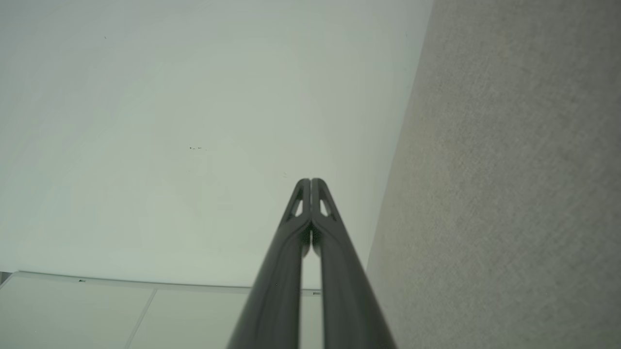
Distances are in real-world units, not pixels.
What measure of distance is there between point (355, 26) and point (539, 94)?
400 millimetres

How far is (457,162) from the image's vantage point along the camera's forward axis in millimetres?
214

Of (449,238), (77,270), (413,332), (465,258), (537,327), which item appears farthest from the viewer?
(77,270)

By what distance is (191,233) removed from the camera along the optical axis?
69.9cm

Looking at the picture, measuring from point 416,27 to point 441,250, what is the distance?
42.4cm

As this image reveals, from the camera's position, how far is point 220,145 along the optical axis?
0.57m

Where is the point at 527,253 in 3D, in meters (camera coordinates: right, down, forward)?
(0.138, 0.051, 0.143)

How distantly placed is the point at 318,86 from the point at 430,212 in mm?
350

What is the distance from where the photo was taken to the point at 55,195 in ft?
2.05

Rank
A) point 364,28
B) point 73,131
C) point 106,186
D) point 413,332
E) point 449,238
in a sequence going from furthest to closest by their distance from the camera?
point 106,186
point 73,131
point 364,28
point 413,332
point 449,238

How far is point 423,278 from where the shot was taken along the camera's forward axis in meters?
0.27

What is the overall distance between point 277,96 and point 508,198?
44.8cm

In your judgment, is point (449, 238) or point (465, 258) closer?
point (465, 258)

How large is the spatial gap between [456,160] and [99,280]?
42.51 inches

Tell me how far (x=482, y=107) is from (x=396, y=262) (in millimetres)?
265

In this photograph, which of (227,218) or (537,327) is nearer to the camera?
(537,327)

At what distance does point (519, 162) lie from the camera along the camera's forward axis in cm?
14.8

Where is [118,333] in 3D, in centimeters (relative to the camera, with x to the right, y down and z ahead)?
(-55.5, 46.8, 65.8)

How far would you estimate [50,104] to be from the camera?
50.7 centimetres

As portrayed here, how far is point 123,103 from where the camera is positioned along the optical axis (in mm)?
511

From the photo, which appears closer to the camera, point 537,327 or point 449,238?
point 537,327

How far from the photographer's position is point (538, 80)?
5.30 inches

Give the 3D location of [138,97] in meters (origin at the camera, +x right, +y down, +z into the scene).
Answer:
(-0.371, -0.165, 0.507)
